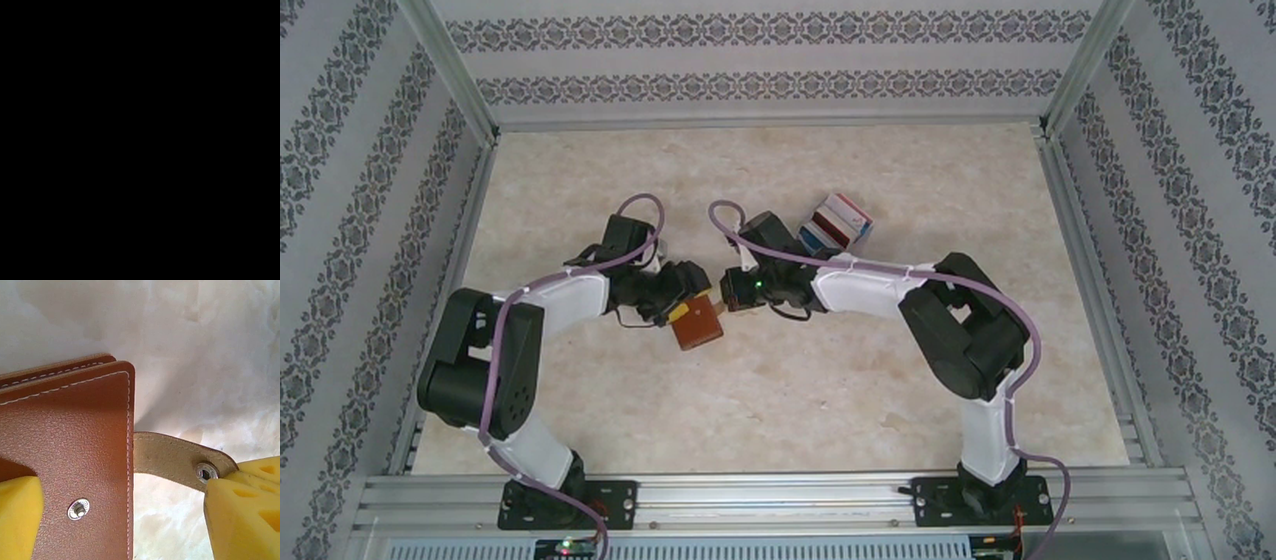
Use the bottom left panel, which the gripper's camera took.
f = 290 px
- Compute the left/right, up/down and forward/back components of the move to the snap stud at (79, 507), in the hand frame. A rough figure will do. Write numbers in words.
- Sixteen millimetres to the left; fifteen millimetres down; seven millimetres forward.
